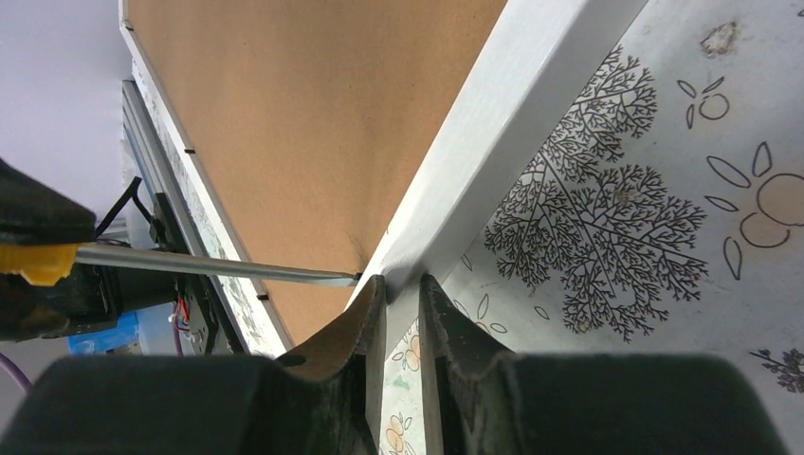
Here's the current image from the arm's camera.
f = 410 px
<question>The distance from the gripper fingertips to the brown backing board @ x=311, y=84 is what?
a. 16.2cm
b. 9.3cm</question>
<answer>b. 9.3cm</answer>
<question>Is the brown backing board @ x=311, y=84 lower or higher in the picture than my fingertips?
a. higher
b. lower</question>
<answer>a. higher</answer>
